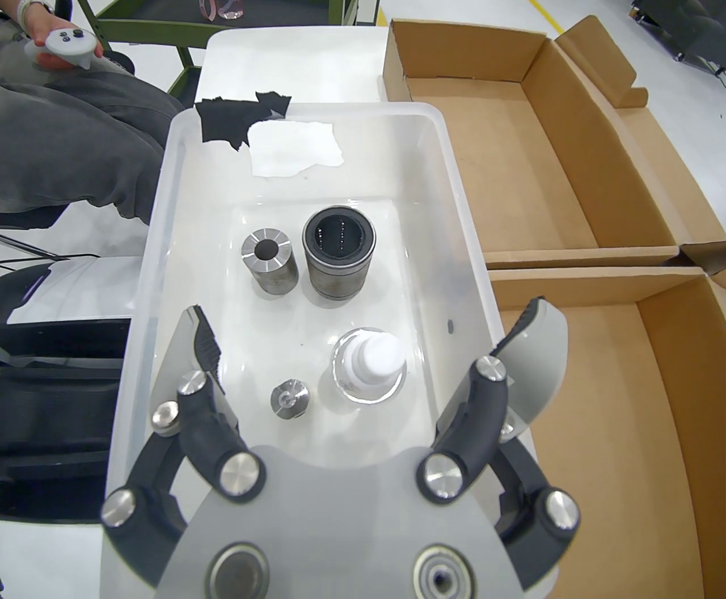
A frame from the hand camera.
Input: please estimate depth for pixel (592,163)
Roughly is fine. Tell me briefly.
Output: That's 28 cm.
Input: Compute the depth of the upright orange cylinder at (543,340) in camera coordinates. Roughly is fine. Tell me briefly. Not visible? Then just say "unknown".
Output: unknown
